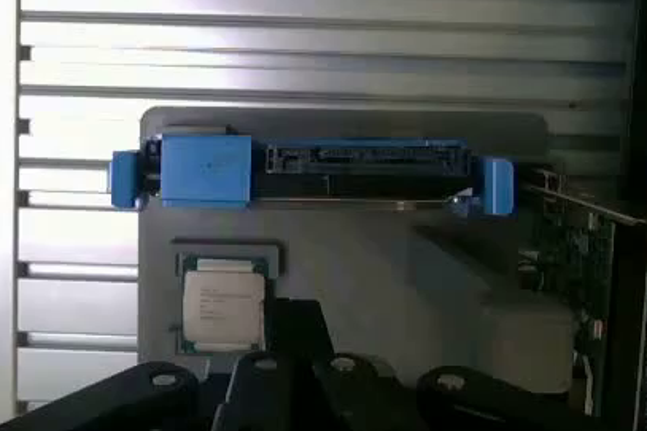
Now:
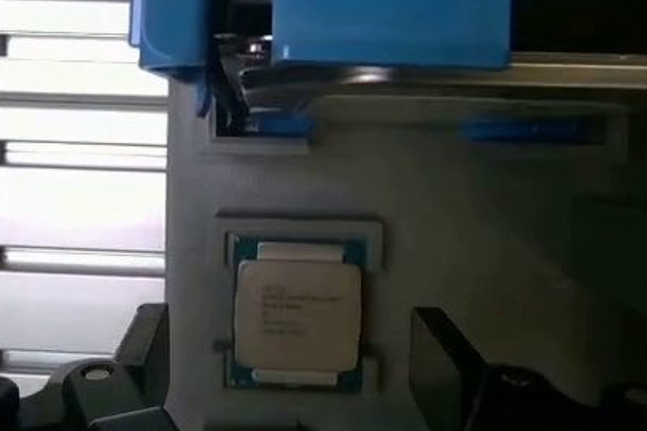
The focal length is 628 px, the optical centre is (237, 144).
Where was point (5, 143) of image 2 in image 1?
[30, 192]
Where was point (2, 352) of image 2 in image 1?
[27, 334]
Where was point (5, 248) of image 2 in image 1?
[29, 264]
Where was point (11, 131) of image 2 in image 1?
[34, 182]
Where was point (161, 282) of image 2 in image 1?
[135, 286]
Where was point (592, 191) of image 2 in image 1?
[419, 224]
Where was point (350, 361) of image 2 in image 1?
[257, 336]
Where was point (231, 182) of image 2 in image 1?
[181, 219]
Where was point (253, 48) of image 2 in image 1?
[156, 195]
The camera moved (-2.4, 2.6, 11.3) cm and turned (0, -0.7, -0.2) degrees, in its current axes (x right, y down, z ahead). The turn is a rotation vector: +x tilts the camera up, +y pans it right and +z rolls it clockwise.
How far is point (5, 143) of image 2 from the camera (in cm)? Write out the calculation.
Match in image 1: (30, 192)
Lens distortion: small
Corrected for the turn = (30, 192) rotated by (0, 0.7, 0.2) degrees = (38, 191)
Disparity in y = 191 - 143 = 48 px
Pixels from centre = 191 - 144 = 47 px
Depth = (focal length · move down - pixels from centre · move ahead) / disparity = (628 · 2.6 - 47 · 11.3) / 48 = (1632.8 - 531.1) / 48 = 1101.7 / 48 = 23.0 cm
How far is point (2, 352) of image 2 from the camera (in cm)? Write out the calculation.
Match in image 1: (27, 334)
Lens distortion: small
Corrected for the turn = (27, 334) rotated by (0, 0.7, 0.2) degrees = (35, 333)
Disparity in x = 35 - 2 = 33 px
Pixels from centre = 35 - 237 = -202 px
Depth = (focal length · move right - pixels from centre · move ahead) / disparity = (628 · (-2.4) - (-202) · 11.3) / 33 = (-1507.2 - (-2282.6)) / 33 = 775.4 / 33 = 23.5 cm
